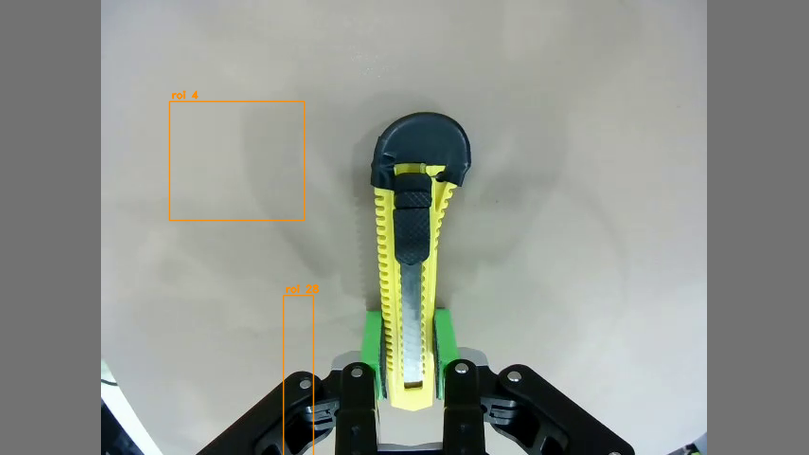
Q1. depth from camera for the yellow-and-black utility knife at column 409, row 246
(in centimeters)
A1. 13.2cm

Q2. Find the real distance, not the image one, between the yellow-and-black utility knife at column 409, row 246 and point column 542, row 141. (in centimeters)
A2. 7.2cm

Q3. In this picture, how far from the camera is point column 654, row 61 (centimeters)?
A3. 12.0cm

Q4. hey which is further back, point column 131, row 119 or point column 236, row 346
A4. point column 236, row 346

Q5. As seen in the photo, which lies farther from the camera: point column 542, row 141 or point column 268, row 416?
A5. point column 542, row 141

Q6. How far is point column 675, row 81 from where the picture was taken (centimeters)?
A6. 12.3cm

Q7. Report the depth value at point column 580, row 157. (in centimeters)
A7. 13.6cm

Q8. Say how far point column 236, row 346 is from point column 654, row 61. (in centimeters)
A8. 26.1cm

